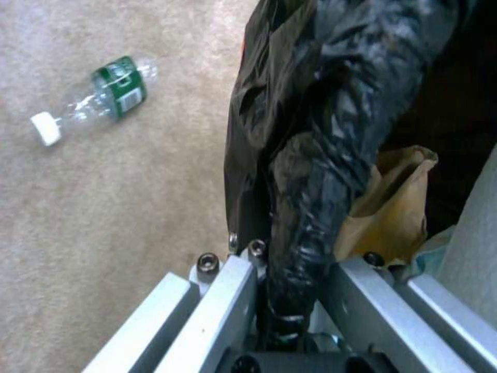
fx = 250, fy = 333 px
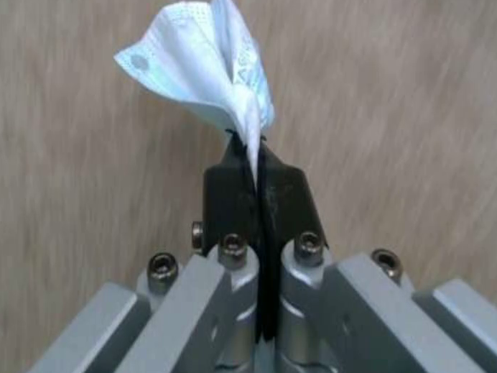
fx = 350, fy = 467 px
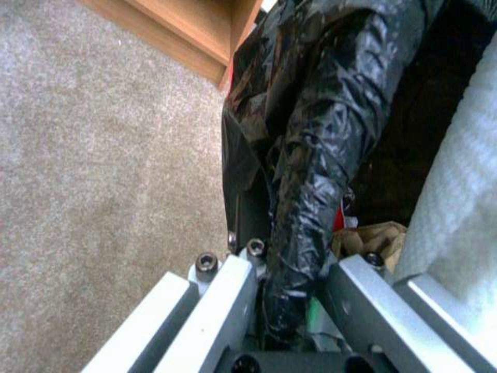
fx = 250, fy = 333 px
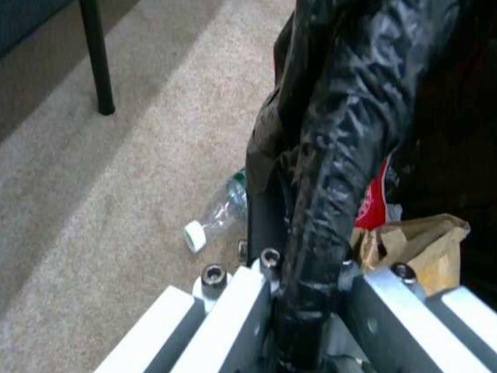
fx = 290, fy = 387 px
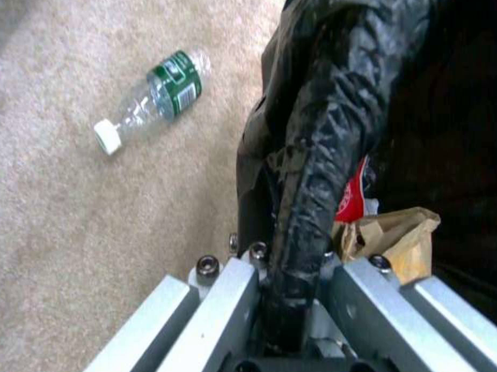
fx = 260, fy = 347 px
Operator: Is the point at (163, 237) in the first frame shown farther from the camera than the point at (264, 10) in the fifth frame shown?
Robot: no
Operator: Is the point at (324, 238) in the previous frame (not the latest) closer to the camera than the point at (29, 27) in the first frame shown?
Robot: yes
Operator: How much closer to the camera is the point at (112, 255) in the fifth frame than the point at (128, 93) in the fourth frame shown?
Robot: 23.3 cm
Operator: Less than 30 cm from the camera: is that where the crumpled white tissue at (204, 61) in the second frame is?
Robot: yes
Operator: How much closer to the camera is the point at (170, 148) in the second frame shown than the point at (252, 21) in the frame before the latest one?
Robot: 58.6 cm
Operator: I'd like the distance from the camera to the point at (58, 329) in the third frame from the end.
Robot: 30.0 cm
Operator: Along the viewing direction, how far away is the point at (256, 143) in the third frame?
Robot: 11.1 cm
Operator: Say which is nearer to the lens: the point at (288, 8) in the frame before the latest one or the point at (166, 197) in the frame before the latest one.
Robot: the point at (166, 197) in the frame before the latest one
